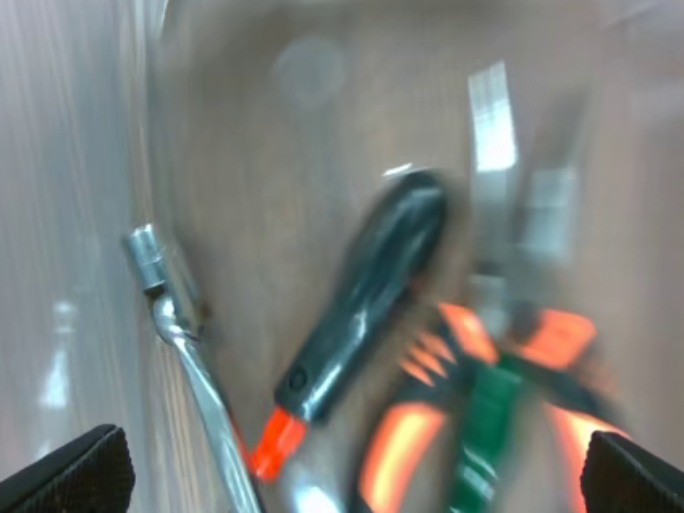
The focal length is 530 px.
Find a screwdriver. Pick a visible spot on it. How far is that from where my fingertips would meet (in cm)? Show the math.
Where the fingertips would meet: pixel (354, 454), depth ≈ 9.5 cm
Screwdriver: pixel (395, 245), depth ≈ 16.5 cm
Ahead = object depth - fingertip depth = 16.5 - 9.5 = 7.0 cm
Right of the fingertips ≈ 1.3 cm
Down from the fingertips ≈ -4.0 cm
Straight-line distance = √(ahead² + right² + down²) = √(7.0² + 1.3² + (-4.0)²) = 8.2 cm
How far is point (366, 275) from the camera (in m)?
0.17
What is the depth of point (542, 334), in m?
0.18
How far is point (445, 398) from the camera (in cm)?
17.3
